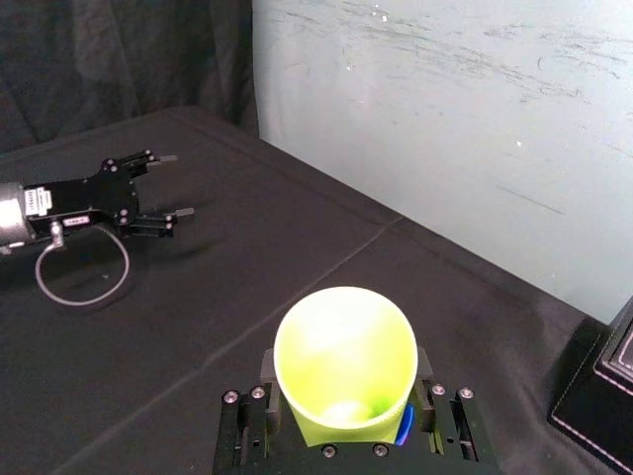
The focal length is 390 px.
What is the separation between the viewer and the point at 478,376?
371 mm

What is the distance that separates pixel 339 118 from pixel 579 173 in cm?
53.2

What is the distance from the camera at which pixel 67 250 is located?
489 millimetres

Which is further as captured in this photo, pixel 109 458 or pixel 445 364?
pixel 445 364

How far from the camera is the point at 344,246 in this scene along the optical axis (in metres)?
0.511

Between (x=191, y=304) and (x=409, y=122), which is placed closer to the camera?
(x=191, y=304)

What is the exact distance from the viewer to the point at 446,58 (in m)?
0.688

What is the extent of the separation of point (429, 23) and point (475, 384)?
0.615m

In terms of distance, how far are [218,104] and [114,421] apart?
77.9cm

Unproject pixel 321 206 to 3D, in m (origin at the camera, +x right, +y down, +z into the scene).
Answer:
(0.002, -0.055, 0.578)

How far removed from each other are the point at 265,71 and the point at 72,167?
0.620 metres

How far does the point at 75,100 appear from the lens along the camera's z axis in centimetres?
71.7

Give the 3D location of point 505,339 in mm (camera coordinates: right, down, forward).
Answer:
(193, 100, 403)

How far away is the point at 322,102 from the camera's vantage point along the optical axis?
0.967 metres

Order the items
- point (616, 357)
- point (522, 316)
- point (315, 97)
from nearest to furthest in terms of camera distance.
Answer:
1. point (616, 357)
2. point (522, 316)
3. point (315, 97)

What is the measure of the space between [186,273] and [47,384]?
0.172 m

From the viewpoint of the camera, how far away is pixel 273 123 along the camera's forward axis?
115.9 centimetres

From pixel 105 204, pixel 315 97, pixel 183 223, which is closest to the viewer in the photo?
pixel 105 204

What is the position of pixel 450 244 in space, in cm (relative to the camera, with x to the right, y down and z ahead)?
(17.3, 0.1, 51.7)

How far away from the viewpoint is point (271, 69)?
105.9 centimetres

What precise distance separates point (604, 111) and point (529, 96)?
10.7 centimetres

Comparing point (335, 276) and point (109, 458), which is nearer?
point (109, 458)

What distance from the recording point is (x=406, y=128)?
81.4 cm
